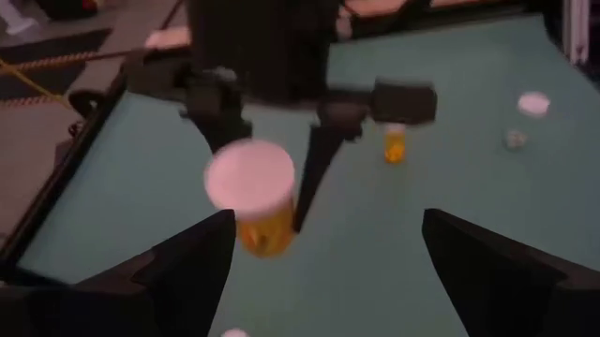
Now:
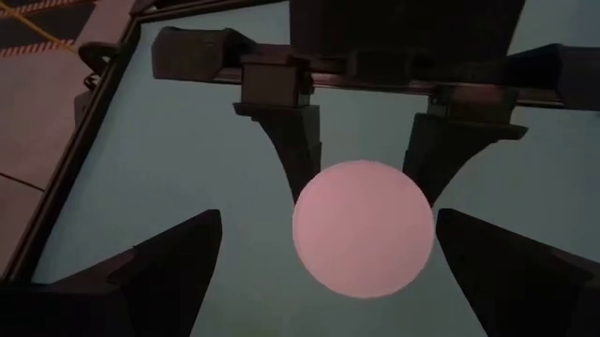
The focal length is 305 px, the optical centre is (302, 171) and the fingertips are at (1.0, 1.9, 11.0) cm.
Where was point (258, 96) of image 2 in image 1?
[197, 107]
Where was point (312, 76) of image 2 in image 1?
[241, 97]
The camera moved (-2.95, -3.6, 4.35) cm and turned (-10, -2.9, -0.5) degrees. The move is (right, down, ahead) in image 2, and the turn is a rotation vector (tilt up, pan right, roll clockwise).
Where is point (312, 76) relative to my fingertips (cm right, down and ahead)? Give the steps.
In image 1: (241, 97)
Lens distortion: small
Corrected for the turn = (241, 97) rotated by (10, 2.9, 0.5) degrees = (255, 38)
Disparity in x = 255 − 312 = -57 px
Pixels from centre = 255 − 302 = -47 px
Depth = (focal length × move right − pixels from centre × move ahead) ÷ disparity = (305 × (-2.95) − (-47) × 4.35) ÷ (-57) = (-899.75 − (-204.45)) ÷ (-57) = -695.3 ÷ (-57) = 12.2 cm
Right of the camera = (x − centre x) × depth ÷ focal length = (312 − 302) × 12.2 ÷ 305 = 0.4 cm
Down from the camera = (y − centre y) × depth ÷ focal length = (76 − 171) × 12.2 ÷ 305 = -3.8 cm
From the fingertips = (right, down, depth) − fingertips = (0.4, -3.8, 12.2) − (1.0, 1.9, 11.0) = (-0.6, -5.7, 1.2) cm
Between the fingers? no
